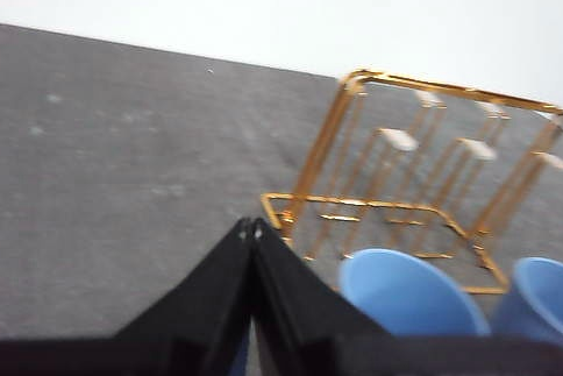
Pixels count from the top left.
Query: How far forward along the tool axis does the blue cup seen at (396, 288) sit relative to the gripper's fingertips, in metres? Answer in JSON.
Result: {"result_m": 0.160}
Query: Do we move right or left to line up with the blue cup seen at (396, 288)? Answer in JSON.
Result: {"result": "right"}
